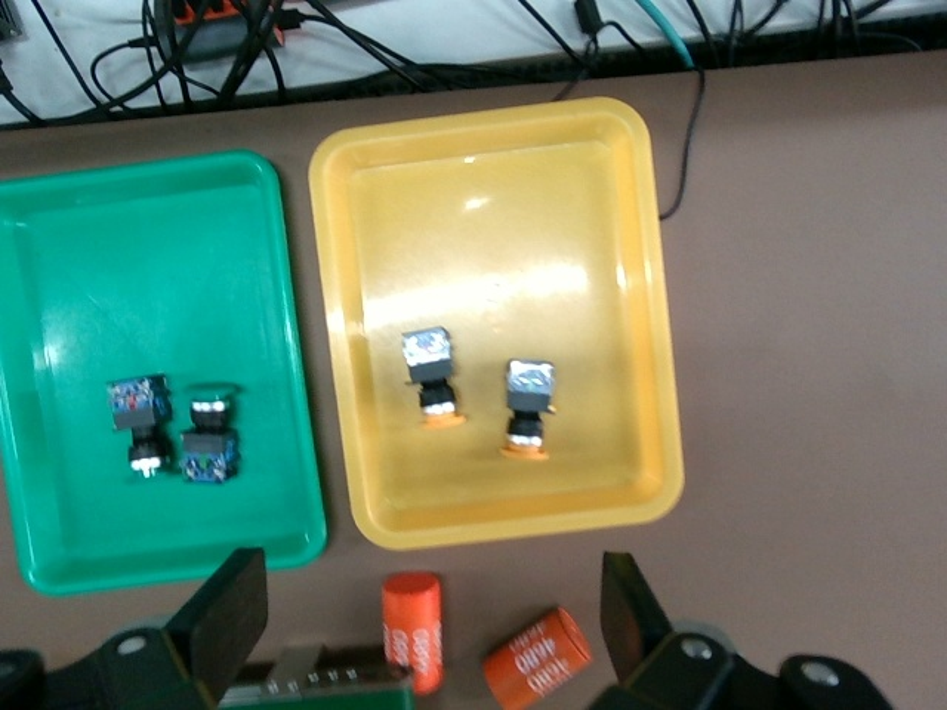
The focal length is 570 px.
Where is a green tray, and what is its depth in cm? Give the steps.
Pixel: (150, 238)
Opposite edges: (120, 165), (176, 580)
Apparent size = sqrt((176 - 120)^2 + (580 - 165)^2) = 419 px
Physical size: about 33.7 cm
Depth = focal length * physical size / apparent size = 570 * 33.7 / 419 = 45.8 cm
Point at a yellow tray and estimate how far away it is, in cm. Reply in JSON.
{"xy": [489, 178], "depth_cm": 47.0}
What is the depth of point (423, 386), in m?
0.457
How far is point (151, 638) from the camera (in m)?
0.109
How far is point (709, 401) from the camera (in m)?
0.474
